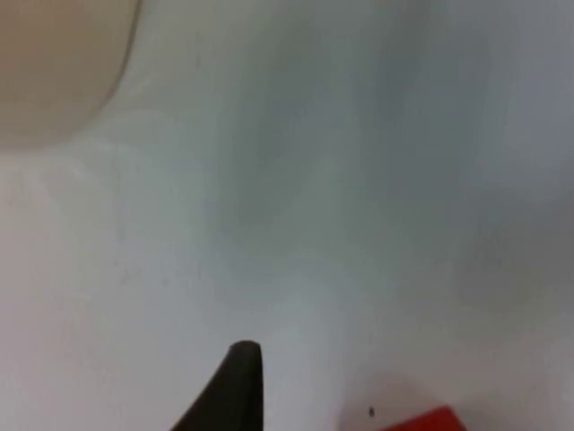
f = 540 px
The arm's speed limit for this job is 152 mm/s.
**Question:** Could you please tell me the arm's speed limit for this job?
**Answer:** 152 mm/s

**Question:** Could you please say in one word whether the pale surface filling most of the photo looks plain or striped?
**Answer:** Plain

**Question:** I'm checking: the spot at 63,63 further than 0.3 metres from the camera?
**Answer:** No

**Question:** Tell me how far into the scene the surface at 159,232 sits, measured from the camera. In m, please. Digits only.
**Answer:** 0.212

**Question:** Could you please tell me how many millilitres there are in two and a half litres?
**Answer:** There are 2,500 millilitres in two and a half litres.

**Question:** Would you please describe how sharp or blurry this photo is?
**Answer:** The photo is rather blurry, with soft edges and little fine detail.

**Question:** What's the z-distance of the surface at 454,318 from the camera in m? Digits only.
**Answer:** 0.209

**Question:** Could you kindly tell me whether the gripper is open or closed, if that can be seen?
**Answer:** Can't tell from this view

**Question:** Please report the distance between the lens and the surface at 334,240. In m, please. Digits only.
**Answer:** 0.211

